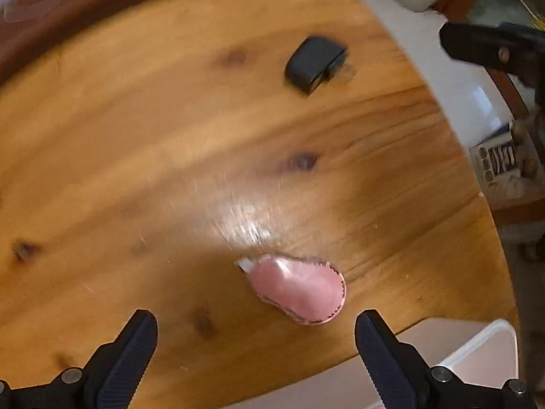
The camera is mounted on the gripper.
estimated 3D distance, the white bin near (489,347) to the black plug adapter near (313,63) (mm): 253
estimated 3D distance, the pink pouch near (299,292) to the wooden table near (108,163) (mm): 176
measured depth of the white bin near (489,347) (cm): 15.1
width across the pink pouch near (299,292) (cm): 3.9
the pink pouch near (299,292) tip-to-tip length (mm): 67
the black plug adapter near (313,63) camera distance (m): 0.203
